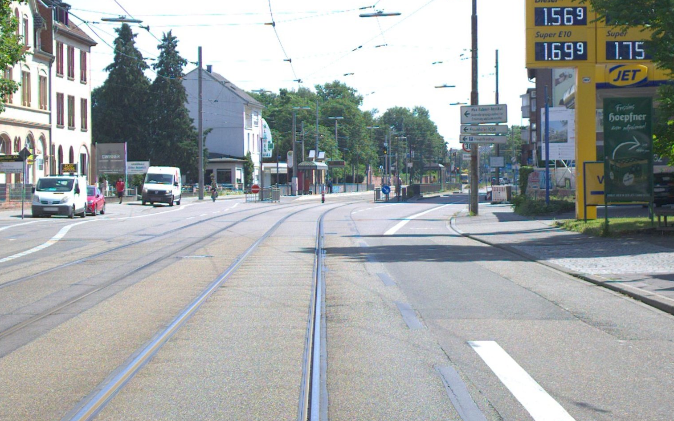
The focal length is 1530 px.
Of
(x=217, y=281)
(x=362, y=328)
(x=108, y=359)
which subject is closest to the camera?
(x=108, y=359)

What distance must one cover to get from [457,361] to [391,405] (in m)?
2.65

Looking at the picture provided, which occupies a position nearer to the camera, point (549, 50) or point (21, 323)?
point (21, 323)

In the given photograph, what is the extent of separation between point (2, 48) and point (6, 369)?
24643 millimetres

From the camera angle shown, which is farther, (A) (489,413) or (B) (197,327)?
(B) (197,327)

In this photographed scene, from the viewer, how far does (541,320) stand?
1666cm

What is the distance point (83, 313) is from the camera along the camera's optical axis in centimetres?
1809

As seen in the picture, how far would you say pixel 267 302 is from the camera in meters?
19.4

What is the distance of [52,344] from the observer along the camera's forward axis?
14.7 meters

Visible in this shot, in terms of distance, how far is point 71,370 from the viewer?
12.5 metres

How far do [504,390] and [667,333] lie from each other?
4.70 meters

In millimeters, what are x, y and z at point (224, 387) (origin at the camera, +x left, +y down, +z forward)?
(838, 1311, 11405)

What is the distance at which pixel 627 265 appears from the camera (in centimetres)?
2659

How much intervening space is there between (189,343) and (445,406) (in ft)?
15.6

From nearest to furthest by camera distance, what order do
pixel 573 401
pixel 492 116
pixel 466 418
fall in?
pixel 466 418 → pixel 573 401 → pixel 492 116

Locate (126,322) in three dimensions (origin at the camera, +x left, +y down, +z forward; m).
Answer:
(2.32, 1.22, 16.79)

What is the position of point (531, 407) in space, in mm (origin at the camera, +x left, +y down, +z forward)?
(-1328, 1338, 10447)

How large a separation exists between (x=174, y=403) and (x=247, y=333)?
4933 mm

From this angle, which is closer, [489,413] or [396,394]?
[489,413]

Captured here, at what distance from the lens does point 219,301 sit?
65.3 ft

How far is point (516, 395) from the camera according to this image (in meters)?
11.0

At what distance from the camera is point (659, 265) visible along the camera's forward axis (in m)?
26.2

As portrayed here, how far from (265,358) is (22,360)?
83.4 inches
